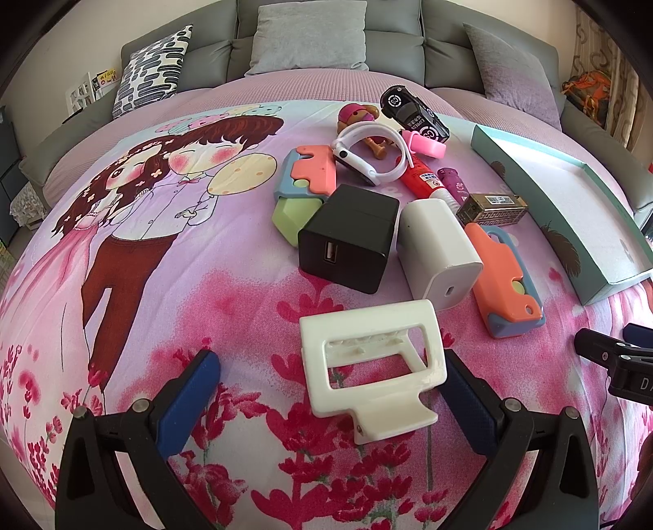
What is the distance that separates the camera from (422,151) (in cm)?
18.2

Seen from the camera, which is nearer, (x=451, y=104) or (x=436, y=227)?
(x=436, y=227)

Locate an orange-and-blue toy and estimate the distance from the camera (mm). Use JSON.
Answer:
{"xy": [504, 281], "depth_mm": 106}

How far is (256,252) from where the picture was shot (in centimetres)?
13.9

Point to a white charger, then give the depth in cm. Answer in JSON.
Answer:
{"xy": [439, 249], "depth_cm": 9.5}

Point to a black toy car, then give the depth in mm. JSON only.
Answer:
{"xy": [414, 112], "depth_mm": 170}

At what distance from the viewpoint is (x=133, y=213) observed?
17.1 cm

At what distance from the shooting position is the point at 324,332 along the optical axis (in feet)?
0.269

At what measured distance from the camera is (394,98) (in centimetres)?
17.0

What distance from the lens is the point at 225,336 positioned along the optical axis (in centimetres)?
10.9

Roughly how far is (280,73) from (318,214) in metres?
0.731

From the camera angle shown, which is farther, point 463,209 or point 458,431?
point 463,209

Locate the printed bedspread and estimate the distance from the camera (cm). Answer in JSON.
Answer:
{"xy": [172, 285], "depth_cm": 12.5}

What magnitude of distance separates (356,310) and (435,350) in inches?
1.28

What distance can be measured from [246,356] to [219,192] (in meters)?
0.138

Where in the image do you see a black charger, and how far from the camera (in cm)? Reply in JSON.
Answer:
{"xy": [349, 239], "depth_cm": 10.8}

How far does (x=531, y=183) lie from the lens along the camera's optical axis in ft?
0.496

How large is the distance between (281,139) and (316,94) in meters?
0.263

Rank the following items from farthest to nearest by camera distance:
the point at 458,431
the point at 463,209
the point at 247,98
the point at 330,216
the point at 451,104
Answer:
1. the point at 451,104
2. the point at 247,98
3. the point at 463,209
4. the point at 330,216
5. the point at 458,431

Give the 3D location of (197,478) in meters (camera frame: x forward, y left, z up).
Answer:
(0.068, 0.052, -0.080)

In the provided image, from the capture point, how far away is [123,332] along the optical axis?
10.7 centimetres

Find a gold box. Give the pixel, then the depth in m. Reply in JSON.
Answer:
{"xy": [492, 208], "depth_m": 0.127}

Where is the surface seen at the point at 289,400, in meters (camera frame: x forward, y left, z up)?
(0.092, 0.014, -0.048)
